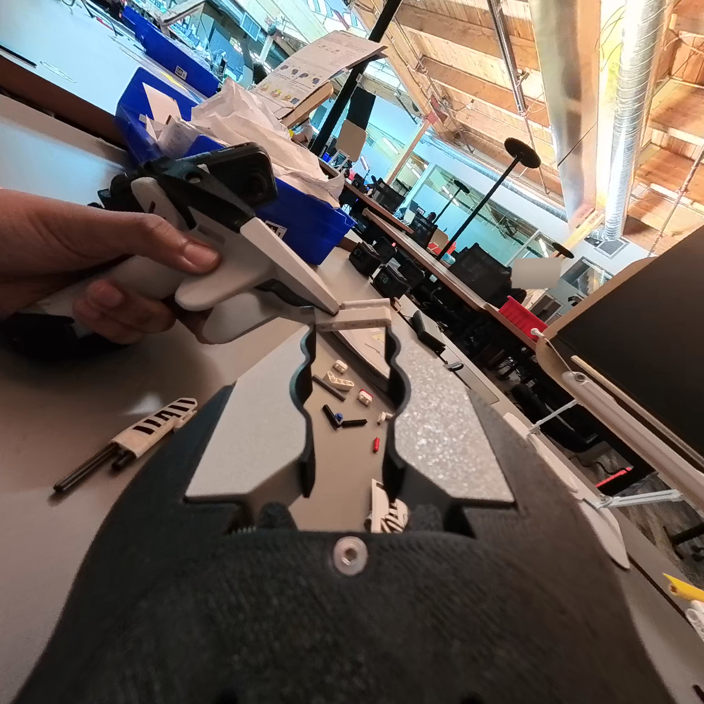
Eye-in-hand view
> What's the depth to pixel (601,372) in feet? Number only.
1.3
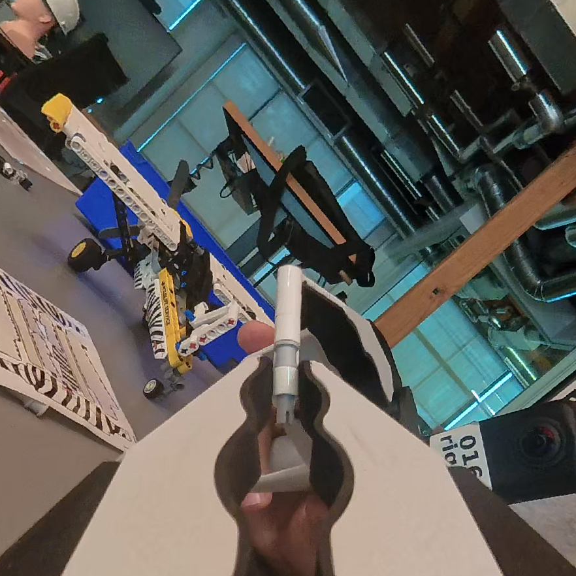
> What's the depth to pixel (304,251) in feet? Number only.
7.9
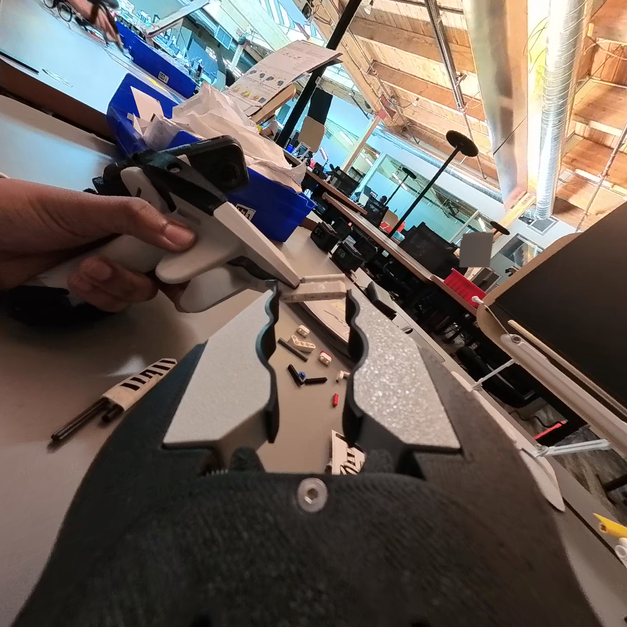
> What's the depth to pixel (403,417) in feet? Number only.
0.2
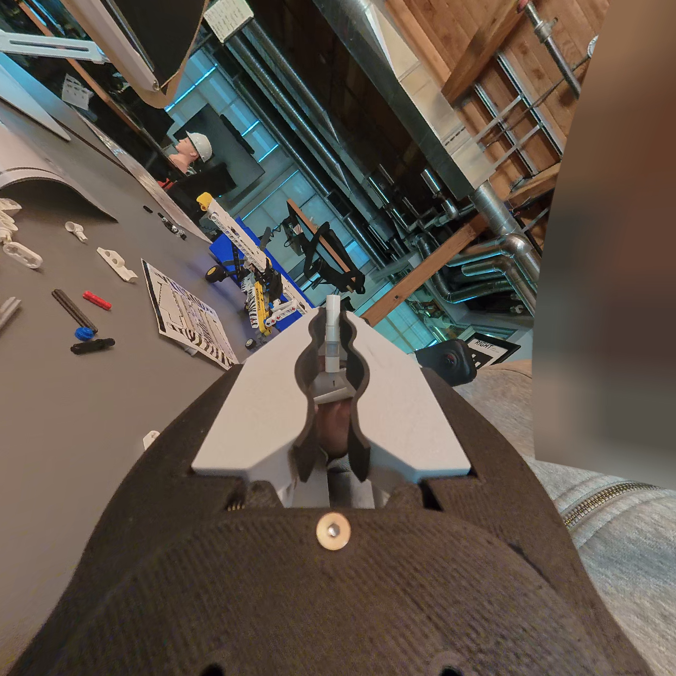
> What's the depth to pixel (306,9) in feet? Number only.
11.4
